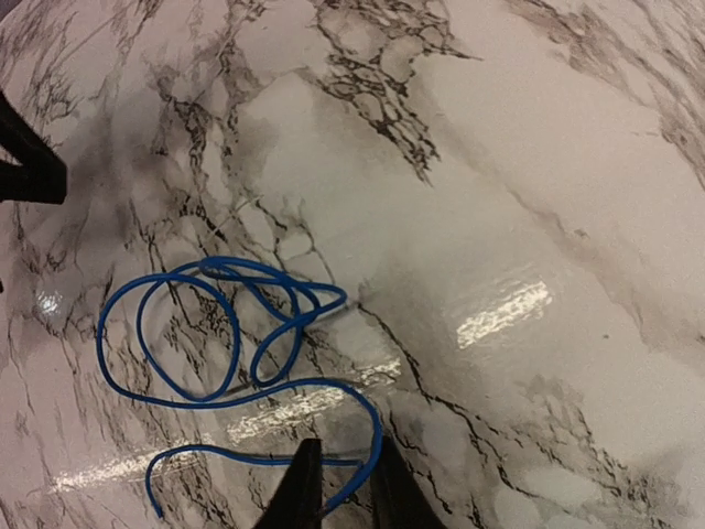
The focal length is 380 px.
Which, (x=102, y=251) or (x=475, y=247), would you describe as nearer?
(x=475, y=247)

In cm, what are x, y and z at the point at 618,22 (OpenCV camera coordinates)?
(12.6, -10.9, 11.8)

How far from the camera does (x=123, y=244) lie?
145 millimetres

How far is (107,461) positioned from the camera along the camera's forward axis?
0.126 meters

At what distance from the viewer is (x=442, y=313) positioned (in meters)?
0.112

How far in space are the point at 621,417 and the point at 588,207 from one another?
0.228 ft

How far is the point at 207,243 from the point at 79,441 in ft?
0.372

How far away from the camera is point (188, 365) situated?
0.127 m

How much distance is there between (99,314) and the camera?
0.463ft

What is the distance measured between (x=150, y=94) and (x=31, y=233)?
106 millimetres

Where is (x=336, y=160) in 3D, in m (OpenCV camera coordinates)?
(-0.002, -0.036, 0.130)

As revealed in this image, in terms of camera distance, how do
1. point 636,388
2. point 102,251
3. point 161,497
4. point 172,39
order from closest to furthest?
point 636,388
point 161,497
point 102,251
point 172,39

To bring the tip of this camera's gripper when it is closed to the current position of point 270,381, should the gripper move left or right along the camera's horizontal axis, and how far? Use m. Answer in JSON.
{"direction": "left", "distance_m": 0.025}

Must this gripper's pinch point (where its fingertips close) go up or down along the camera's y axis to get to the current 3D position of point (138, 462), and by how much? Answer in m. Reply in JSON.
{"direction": "down", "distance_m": 0.029}

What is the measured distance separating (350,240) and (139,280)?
0.283 ft

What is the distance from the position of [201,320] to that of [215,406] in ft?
0.102

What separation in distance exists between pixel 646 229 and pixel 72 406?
0.244 metres

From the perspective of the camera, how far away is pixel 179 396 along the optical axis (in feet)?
0.410

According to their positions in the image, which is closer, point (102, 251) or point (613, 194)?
point (613, 194)

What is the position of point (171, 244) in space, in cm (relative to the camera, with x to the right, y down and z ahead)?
(-6.8, -0.7, 13.9)

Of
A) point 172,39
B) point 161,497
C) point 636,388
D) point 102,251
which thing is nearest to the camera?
point 636,388

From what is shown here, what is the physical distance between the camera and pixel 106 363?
13.5 centimetres

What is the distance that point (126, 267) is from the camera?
5.61 inches

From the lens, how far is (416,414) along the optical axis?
10.7cm

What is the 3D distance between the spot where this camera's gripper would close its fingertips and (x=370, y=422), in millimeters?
17

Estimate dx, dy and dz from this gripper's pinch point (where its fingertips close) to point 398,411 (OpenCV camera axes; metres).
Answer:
(0.016, -0.006, 0.015)

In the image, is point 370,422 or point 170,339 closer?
point 370,422
